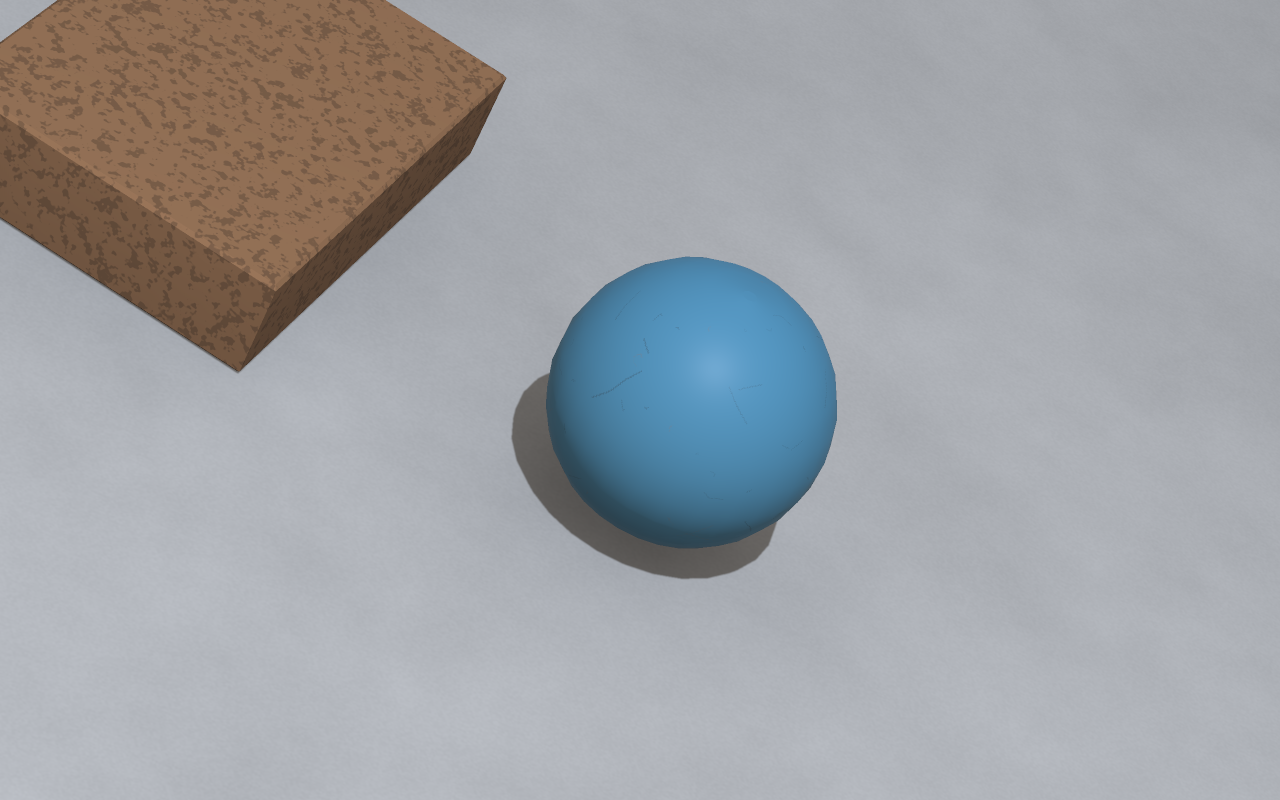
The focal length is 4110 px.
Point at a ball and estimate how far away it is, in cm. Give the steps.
Pixel: (691, 402)
Endpoints: (546, 402), (836, 402)
Size in the image = 836 - 546 = 290 px
Actual size ≈ 5.6 cm
Distance = focal length · actual size / size in the image = 4110 · 5.6 / 290 = 79.4 cm
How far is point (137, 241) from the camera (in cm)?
79.4
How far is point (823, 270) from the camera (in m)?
0.906
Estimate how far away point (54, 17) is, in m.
0.822
